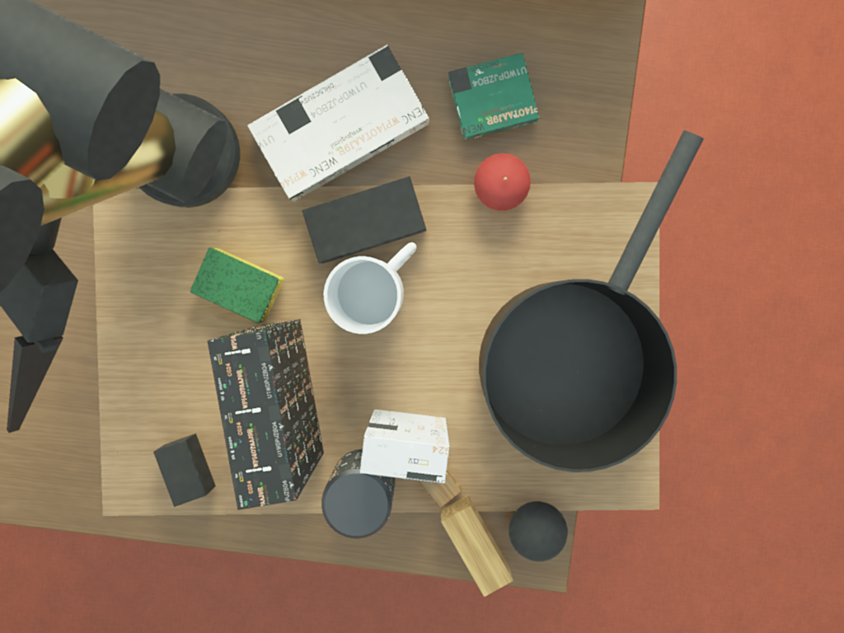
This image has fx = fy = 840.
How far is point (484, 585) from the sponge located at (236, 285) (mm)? 435 mm.
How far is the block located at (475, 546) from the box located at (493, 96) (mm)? 503 mm.
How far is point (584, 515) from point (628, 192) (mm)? 826 mm.
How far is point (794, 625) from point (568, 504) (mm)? 908 mm.
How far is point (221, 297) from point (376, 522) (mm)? 301 mm.
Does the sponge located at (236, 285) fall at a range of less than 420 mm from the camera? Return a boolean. False
